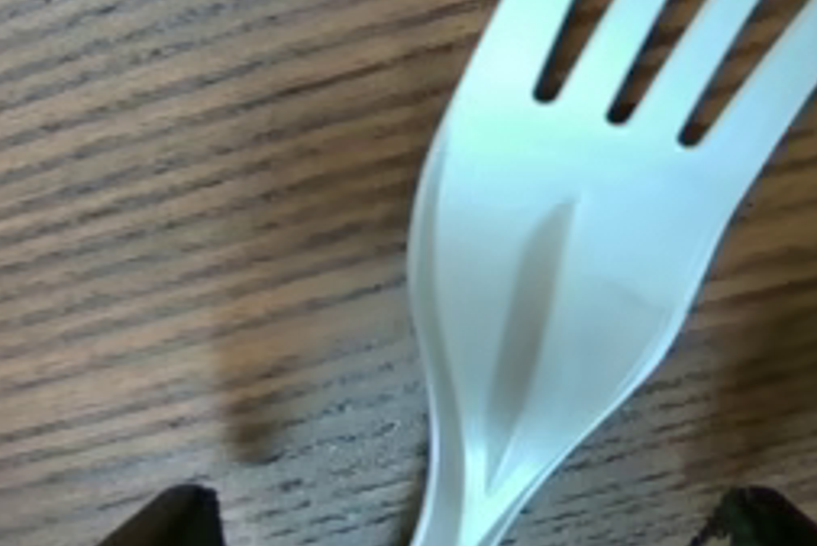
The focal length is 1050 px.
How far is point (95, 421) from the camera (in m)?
0.105
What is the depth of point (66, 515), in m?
0.110
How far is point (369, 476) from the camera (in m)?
0.107
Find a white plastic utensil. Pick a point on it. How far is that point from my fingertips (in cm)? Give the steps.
Where the fingertips would meet: at (469, 539), depth ≈ 9.5 cm
White plastic utensil: at (576, 211), depth ≈ 9.2 cm
Forward = object depth - fingertip depth = 9.2 - 9.5 = -0.3 cm
Right of the fingertips ≈ 0.9 cm
Down from the fingertips ≈ -3.0 cm
Total distance = √(forward² + right² + down²) = √((-0.3)² + 0.9² + (-3.0)²) = 3.1 cm
